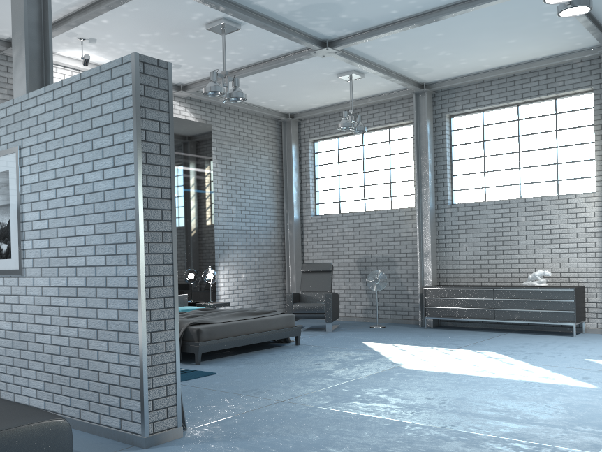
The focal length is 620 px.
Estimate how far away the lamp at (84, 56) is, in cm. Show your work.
Opposite edges: (83, 38), (86, 66)
Actual span: about 35.9 cm
Apparent span = sqrt((86 - 83)^2 + (66 - 38)^2) = 28 px
Distance from the camera = focal length * actual span / apparent span = 620 * 35.9 / 28 = 794.9 cm
